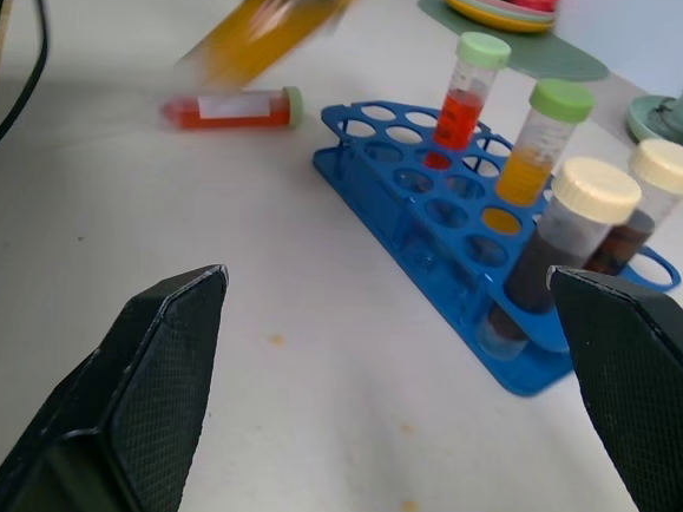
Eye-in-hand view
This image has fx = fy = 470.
depth from camera for the red test tube at [231, 109]
Give it in mm. Roughly is fine.
Answer:
377
Depth check: which is nearer the camera, the spot at pixel [497, 503] or the spot at pixel [150, 293]?
Answer:
spot at pixel [150, 293]
How far away does the spot at pixel [447, 446] sit from the point where this was shot? Give it in mm. Roughly is fine.
Answer:
220
how far away is the spot at pixel [447, 446] from the red test tube at [231, 109]
Give it in mm. Roughly is fine.
Answer:
297
How far back from the lens is the spot at pixel [419, 10]? Give it in mm. Roughly is fine.
Answer:
754
